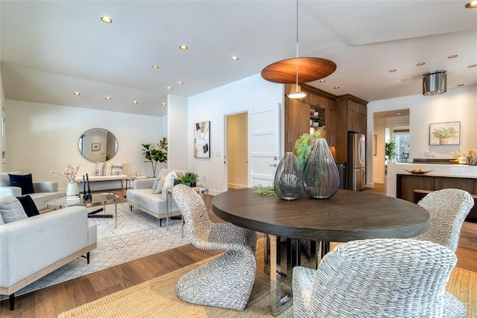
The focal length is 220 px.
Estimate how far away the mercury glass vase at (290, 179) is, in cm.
162.3
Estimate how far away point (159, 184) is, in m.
3.683
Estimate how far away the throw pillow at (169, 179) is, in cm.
347.7
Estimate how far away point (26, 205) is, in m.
1.993
